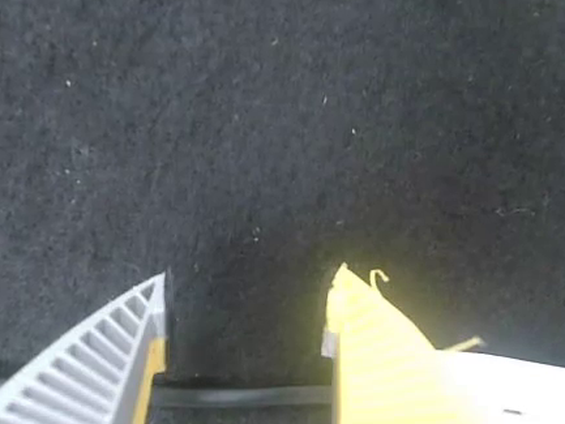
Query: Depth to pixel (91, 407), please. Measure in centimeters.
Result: 8.9 cm.
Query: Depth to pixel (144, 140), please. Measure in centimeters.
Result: 13.8 cm.
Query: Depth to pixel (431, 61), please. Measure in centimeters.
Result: 15.2 cm.
